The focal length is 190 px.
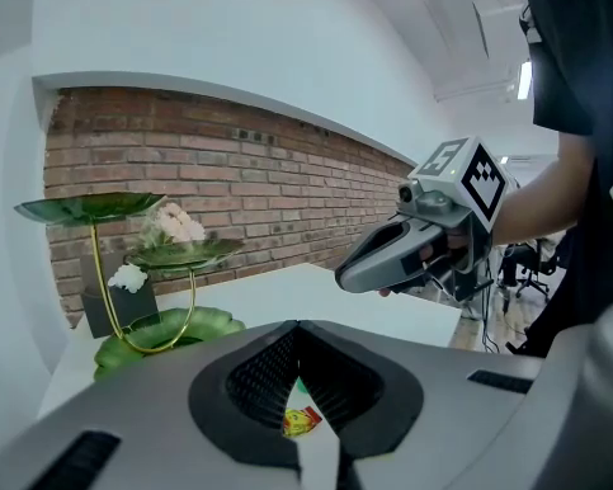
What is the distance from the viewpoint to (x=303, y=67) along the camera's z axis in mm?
664

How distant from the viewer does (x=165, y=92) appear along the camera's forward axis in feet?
1.48

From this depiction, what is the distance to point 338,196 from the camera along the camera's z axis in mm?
1109

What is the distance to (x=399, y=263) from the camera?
156mm

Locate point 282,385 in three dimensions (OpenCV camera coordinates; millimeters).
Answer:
(-12, 76, 92)

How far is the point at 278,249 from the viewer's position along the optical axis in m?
0.88

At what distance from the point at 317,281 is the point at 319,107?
759 mm

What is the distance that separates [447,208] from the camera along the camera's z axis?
5.94 inches

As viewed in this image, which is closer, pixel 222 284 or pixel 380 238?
pixel 380 238

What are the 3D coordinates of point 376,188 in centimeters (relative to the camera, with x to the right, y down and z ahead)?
(54.2, -42.9, 140.1)

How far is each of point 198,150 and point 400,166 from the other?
68.86 inches

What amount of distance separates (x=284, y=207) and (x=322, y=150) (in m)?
0.41

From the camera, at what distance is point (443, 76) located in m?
2.08

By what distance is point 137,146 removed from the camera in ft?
1.46

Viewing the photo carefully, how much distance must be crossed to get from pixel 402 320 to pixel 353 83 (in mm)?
1228

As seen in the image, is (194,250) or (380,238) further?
(194,250)

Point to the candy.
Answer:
(302, 419)
